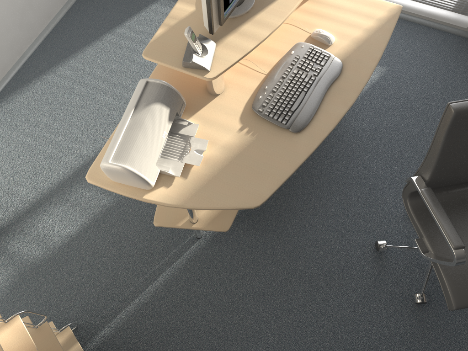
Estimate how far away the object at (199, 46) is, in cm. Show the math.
Edge pixels: (189, 26), (189, 68)
Real size ≈ 17.1 cm
Size in the image = 68 − 26 = 42 px
Focal length ≈ 410 px
Distance = focal length × real size / size in the image = 410 × 17.1 / 42 = 166.9 cm
